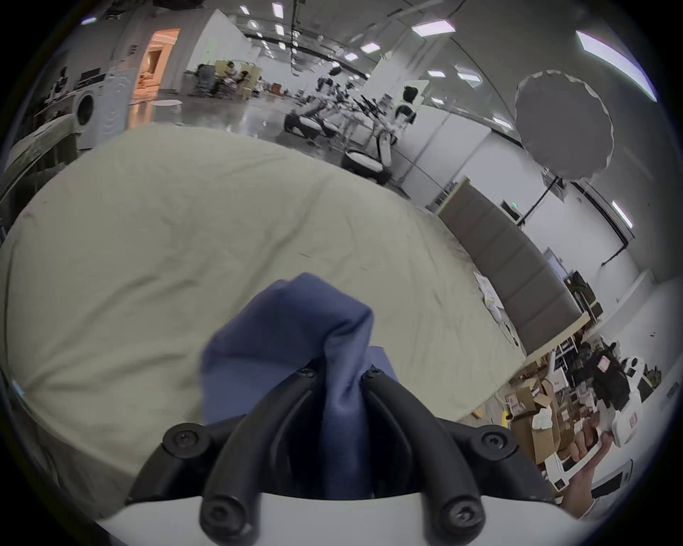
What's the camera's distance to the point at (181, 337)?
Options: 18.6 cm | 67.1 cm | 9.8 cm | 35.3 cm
18.6 cm

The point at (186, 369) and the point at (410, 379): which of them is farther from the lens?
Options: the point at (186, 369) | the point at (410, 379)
the point at (410, 379)

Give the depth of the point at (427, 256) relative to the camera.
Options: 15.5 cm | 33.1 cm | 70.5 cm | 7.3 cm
70.5 cm

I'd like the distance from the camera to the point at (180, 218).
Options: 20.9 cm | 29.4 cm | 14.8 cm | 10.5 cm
29.4 cm

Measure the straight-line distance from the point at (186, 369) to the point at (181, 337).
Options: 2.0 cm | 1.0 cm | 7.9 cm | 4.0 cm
4.0 cm

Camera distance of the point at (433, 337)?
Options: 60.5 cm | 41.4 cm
41.4 cm

